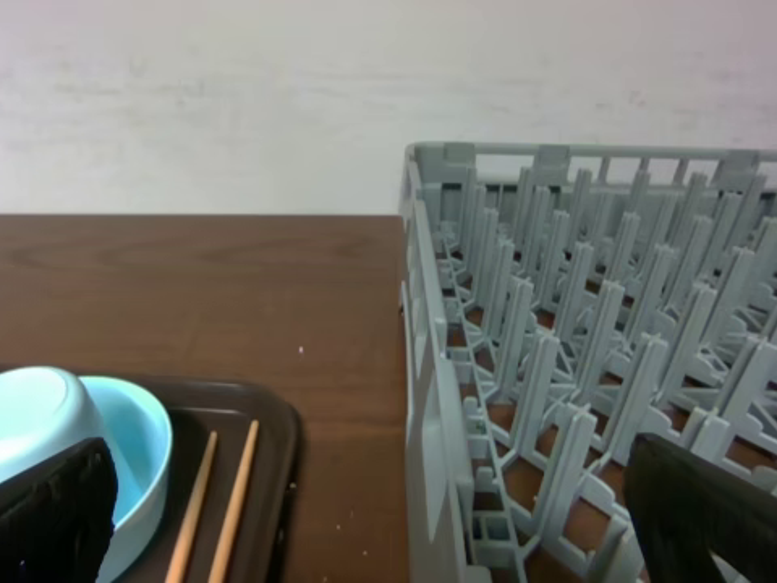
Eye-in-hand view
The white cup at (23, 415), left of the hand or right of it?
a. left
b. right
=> a
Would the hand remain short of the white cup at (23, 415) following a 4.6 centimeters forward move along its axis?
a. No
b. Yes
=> b
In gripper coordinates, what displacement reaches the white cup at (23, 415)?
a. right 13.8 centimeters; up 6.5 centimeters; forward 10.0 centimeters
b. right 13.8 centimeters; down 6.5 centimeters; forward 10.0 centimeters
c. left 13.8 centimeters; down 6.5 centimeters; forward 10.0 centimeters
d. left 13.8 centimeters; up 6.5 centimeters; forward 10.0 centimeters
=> c
